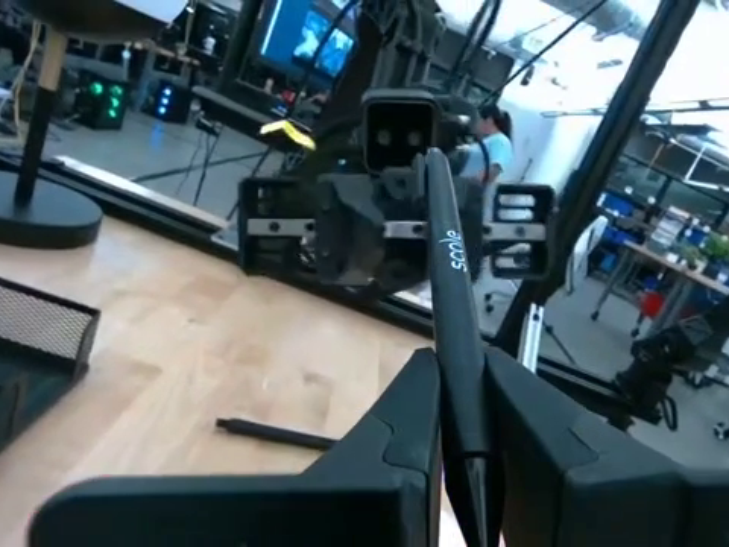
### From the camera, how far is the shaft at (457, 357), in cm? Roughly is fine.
That's 9 centimeters.

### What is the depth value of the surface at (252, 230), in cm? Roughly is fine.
Maybe 28 centimeters.

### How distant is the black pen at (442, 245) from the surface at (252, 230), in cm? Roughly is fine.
About 18 centimeters, straight-line.

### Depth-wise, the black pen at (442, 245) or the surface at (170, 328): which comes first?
I'd say the black pen at (442, 245).

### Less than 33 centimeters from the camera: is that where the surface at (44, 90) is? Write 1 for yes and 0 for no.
0

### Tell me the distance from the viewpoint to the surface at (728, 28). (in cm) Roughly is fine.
It's roughly 359 centimeters from the lens.

